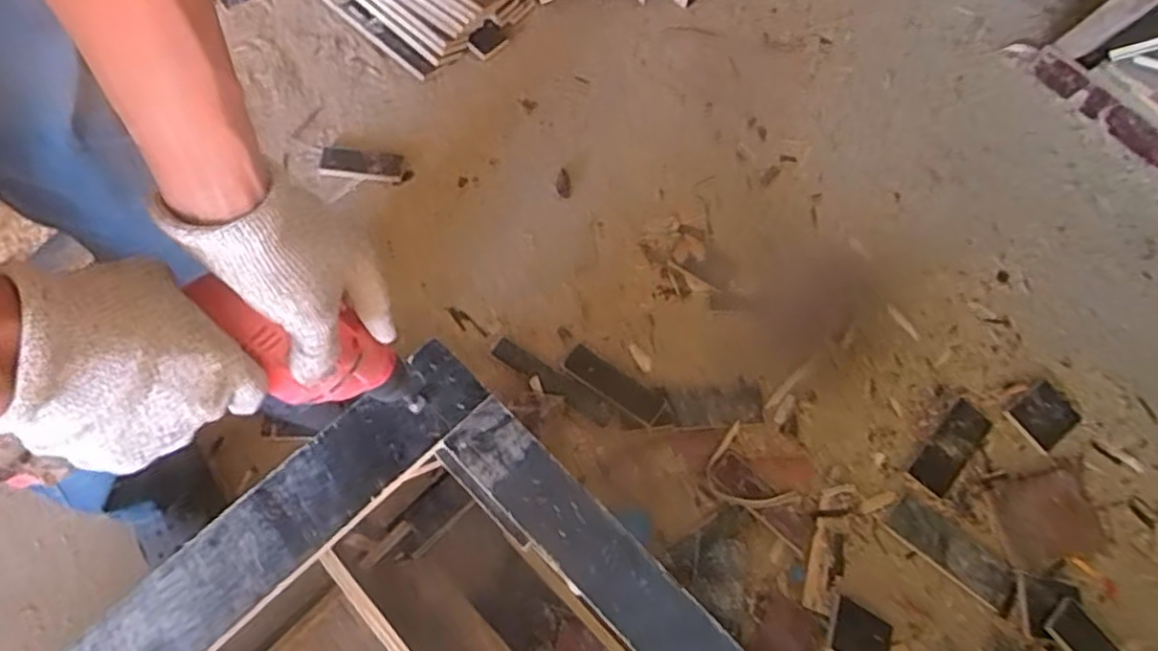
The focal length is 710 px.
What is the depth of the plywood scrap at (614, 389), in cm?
107.1
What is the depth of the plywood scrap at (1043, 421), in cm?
106.8
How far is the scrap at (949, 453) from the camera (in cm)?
104.9
